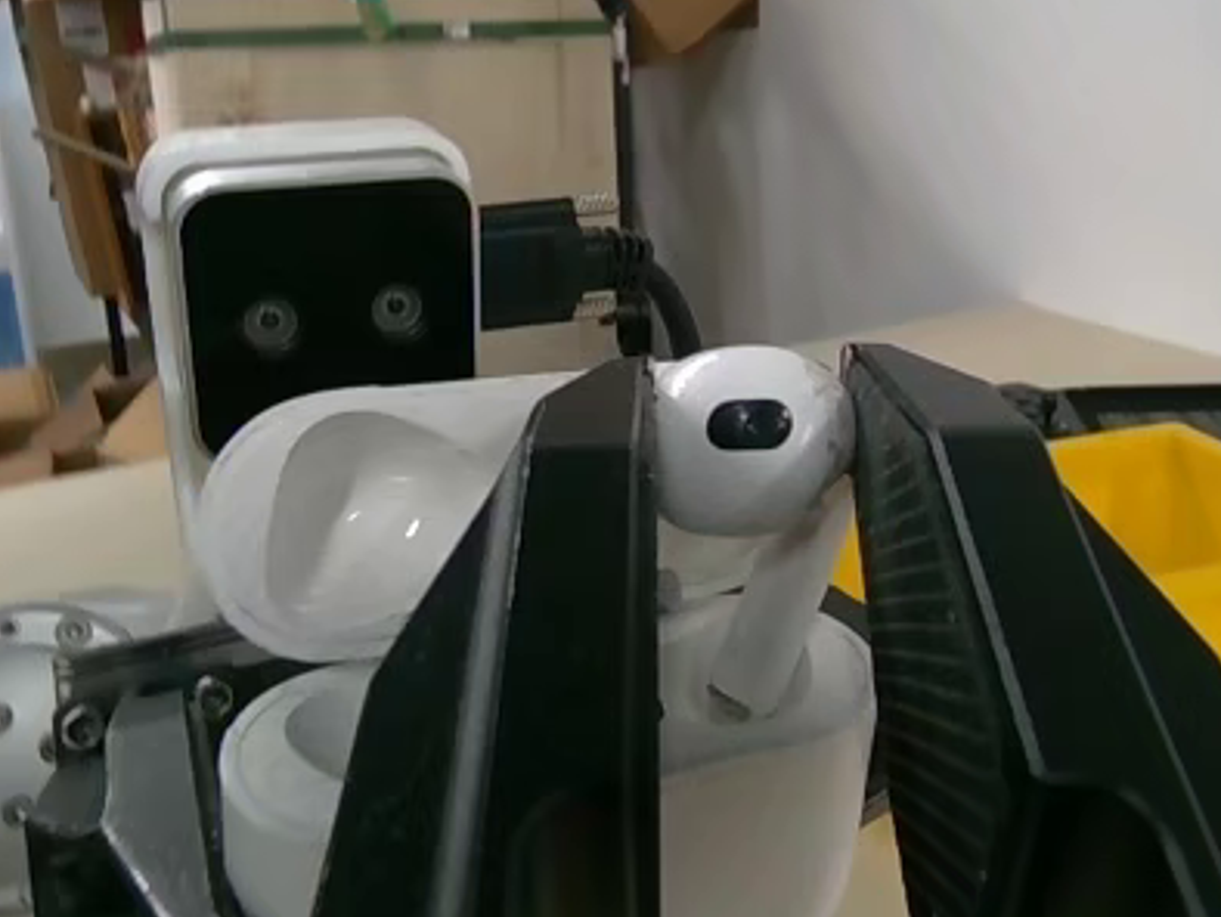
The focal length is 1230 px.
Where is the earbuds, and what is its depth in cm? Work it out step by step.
Location: (757, 435)
Endpoints: (754, 348), (754, 717)
Apparent size = 717 − 348 = 369 px
Actual size ≈ 3.0 cm
Distance = focal length × actual size ÷ apparent size = 1230 × 3.0 ÷ 369 = 10.0 cm
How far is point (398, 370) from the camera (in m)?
0.181
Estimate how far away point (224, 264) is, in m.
0.168
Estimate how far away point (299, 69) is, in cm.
100.8
